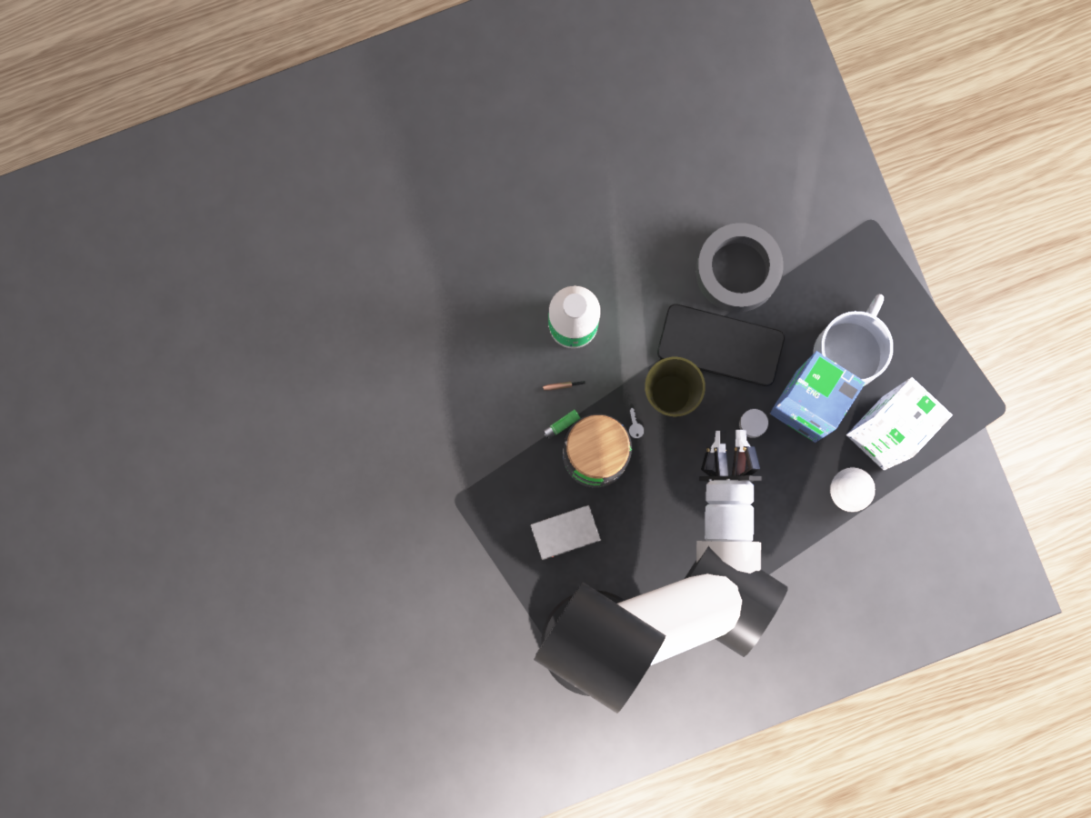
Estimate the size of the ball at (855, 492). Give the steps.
Physical size ~ 5.6 cm
Edges: (837, 474), (868, 505)
Size in pixels = sqrt((868 - 837)**2 + (505 - 474)**2) = 44 px
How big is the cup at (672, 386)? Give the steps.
Physical size ~ 8.2 cm
Edges: (645, 386), (705, 386)
Size in pixels = 705 - 645 = 60 px
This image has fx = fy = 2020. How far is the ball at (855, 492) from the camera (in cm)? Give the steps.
Depth = focal length * physical size / size in pixels = 2020 * 5.6 / 44 = 257.1 cm
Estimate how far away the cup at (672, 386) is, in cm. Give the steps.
Depth = focal length * physical size / size in pixels = 2020 * 8.2 / 60 = 276.1 cm
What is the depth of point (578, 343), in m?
2.629
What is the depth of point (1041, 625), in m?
3.393
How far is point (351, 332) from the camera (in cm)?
267.7
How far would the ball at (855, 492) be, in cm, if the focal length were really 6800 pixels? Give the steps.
Depth = focal length * physical size / size in pixels = 6800 * 5.6 / 44 = 865.5 cm
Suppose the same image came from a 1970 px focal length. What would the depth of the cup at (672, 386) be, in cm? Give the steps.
Depth = focal length * physical size / size in pixels = 1970 * 8.2 / 60 = 269.2 cm
